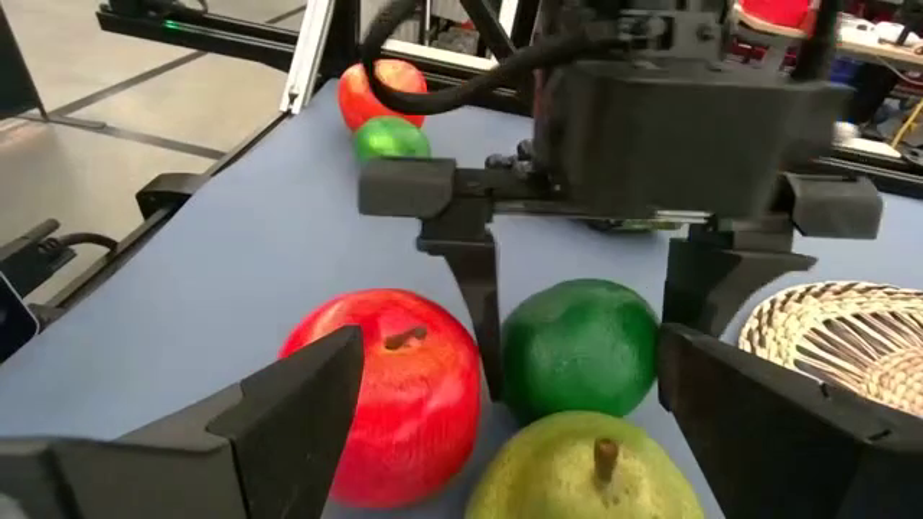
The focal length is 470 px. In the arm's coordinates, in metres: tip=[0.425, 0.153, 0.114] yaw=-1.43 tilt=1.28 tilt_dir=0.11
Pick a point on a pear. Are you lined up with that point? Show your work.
Pear: at (581, 467)
Spot straight below the gripper: (475, 479)
Gap right in the picture ≈ 0.023 m
Gap up in the picture ≈ -0.012 m (measured parallel to the ground, though from here the point appears above the landing spot)
Picture right, in the arm's axes = (cos(yaw), sin(yaw)) = (cos(-1.43), sin(-1.43)) = (0.140, -0.990)
Picture up, in the arm's axes = (-sin(yaw), cos(yaw)) = (0.990, 0.140)
Move = gap right × picture right + gap up × picture up = 0.023 × (0.140, -0.990) + (-0.012) × (0.990, 0.140) = (-0.009, -0.024) m
New position = tip + move = (0.425, 0.153) + (-0.009, -0.024) = (0.416, 0.129) m
Distance to move = √((-0.009)² + (-0.024)²) = 0.026 m
Lined up (within 0.02 m)? 0.026 ≥ 0.02, so no
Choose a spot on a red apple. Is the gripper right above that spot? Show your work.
Red apple: at (408, 447)
Spot straight below the gripper: (475, 479)
Gap right in the picture ≈ -0.022 m
Gap up in the picture ≈ 0.008 m
Picture right, in the arm's axes = (cos(yaw), sin(yaw)) = (cos(-1.43), sin(-1.43)) = (0.140, -0.990)
Picture up, in the arm's axes = (-sin(yaw), cos(yaw)) = (0.990, 0.140)
Move = gap right × picture right + gap up × picture up = -0.022 × (0.140, -0.990) + 0.008 × (0.990, 0.140) = (0.005, 0.023) m
New position = tip + move = (0.425, 0.153) + (0.005, 0.023) = (0.430, 0.176) m
Distance to move = √(0.005² + 0.023²) = 0.024 m
Lined up (within 0.02 m)? 0.024 ≥ 0.02, so no
